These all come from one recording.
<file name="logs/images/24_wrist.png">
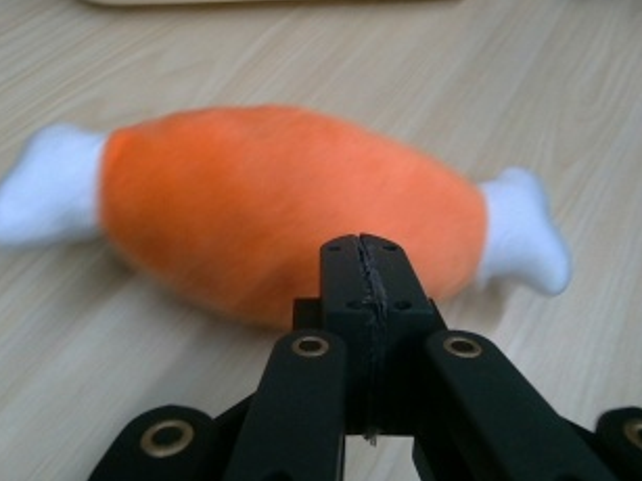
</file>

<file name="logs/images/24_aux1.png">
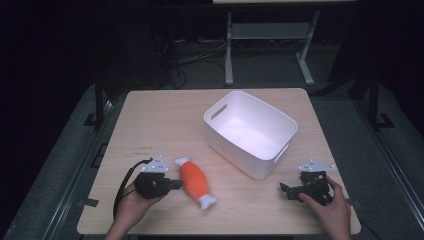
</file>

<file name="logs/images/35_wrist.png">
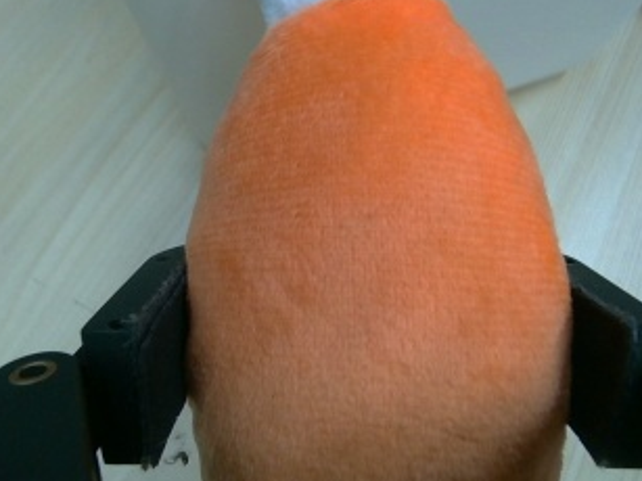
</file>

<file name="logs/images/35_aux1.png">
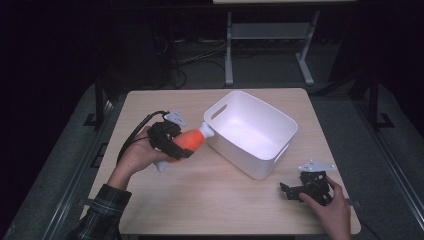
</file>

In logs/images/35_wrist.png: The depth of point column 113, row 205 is ten inches.
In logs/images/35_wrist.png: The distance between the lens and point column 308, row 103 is three inches.
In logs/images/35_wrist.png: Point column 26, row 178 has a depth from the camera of ten inches.
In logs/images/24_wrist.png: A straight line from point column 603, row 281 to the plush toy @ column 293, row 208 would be six inches long.
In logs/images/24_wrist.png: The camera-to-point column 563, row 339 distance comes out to seven inches.
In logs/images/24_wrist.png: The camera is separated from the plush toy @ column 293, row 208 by five inches.
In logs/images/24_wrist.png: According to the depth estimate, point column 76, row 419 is six inches from the camera.
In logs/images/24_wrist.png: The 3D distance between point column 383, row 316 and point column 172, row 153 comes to three inches.
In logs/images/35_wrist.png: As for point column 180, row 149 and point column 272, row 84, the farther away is point column 180, row 149.
